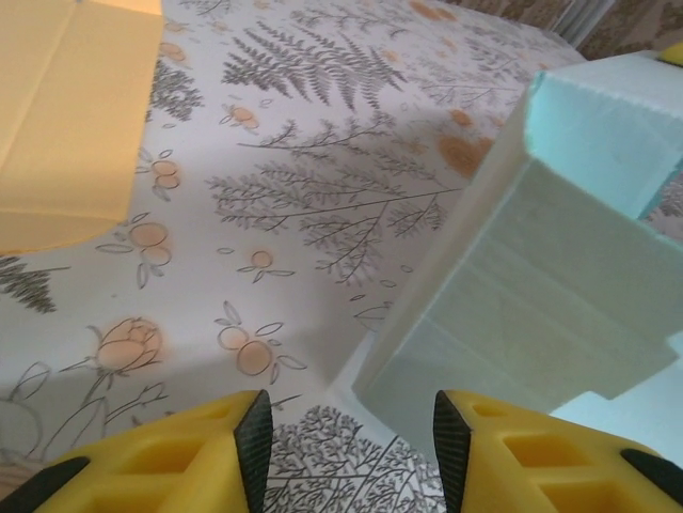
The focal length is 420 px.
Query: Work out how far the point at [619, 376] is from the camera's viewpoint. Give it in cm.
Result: 8.7 cm
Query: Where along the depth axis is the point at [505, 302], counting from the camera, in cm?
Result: 9.1 cm
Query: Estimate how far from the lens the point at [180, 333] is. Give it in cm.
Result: 13.7 cm
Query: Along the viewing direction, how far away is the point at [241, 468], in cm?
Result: 7.2 cm
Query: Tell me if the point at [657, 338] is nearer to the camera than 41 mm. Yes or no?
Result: No
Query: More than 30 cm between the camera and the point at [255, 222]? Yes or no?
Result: No
